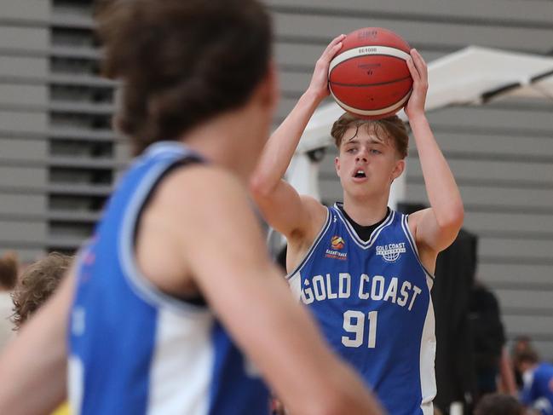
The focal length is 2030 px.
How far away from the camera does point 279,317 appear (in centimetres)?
296

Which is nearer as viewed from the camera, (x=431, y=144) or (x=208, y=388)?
(x=208, y=388)

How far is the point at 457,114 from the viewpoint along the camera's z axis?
93.8 ft

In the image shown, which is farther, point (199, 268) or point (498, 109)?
point (498, 109)

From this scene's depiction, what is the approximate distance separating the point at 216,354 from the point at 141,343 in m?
0.14

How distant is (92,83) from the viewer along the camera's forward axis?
27.1 m

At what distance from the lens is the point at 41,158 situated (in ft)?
88.1

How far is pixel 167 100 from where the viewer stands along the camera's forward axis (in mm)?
3313

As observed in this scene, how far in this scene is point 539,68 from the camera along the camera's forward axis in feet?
52.7

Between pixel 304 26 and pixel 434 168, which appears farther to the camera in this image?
pixel 304 26

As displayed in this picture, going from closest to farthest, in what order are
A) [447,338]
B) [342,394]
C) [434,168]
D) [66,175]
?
[342,394], [434,168], [447,338], [66,175]

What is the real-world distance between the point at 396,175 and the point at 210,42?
5.40 meters

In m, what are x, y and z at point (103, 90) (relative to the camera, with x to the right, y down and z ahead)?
(-2.35, -1.58, 27.52)

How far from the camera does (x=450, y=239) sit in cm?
794

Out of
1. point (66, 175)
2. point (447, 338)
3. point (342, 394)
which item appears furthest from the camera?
point (66, 175)

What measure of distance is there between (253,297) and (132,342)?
1.14 ft

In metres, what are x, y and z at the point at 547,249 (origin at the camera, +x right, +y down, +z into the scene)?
(3.85, 0.59, 28.81)

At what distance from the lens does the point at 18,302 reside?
6.25 metres

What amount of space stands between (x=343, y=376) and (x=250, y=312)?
0.20 m

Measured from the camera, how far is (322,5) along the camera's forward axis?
92.1 feet

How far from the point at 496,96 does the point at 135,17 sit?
1311cm

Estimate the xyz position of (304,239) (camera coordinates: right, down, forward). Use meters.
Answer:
(0.12, 0.13, 8.31)

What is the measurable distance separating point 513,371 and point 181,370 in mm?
20149
